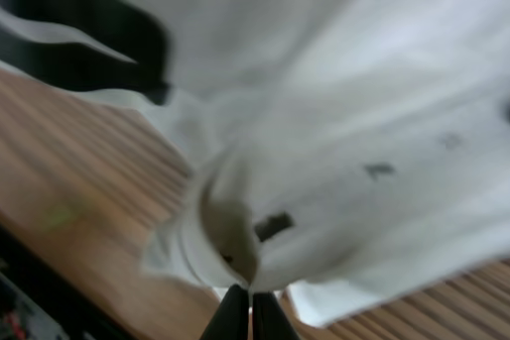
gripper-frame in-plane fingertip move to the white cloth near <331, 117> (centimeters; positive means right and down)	[3, -4]
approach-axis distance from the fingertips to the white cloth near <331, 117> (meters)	0.04
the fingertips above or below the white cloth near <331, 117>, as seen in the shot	below
